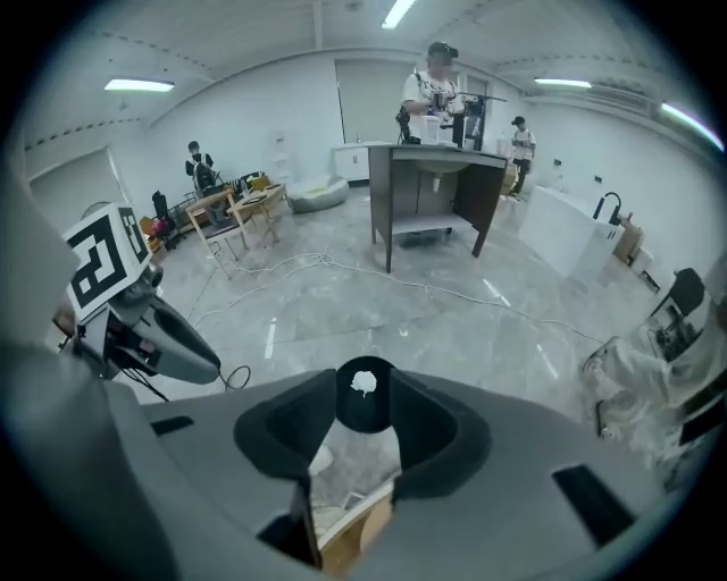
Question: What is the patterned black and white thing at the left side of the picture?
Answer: It is a cube-like block with square black and white marker patterns, mounted on a gripper.

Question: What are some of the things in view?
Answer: Gripper, people, tables, ceiling lights, cables, white cabinets

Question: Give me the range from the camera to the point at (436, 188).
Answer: 94.2cm

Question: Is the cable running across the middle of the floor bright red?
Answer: No, it's white.

